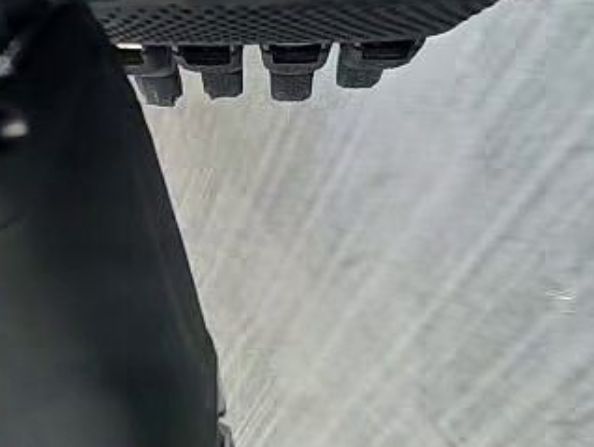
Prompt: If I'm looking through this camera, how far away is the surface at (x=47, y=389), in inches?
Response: Looks like 1.9 in.

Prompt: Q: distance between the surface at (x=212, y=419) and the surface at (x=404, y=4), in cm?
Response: Approximately 5.5 cm.

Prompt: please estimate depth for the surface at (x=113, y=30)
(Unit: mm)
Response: About 77 mm.

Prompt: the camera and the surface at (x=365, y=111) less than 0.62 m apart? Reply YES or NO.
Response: NO

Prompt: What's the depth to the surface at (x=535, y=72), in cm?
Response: 63.4 cm.

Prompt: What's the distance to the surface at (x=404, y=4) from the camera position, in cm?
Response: 6.9 cm.

